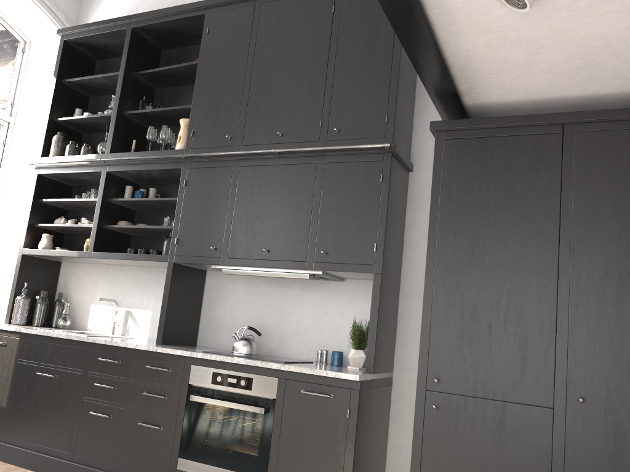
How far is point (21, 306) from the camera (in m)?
4.442
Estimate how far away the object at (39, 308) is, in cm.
457.0
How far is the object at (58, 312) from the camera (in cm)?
470.0
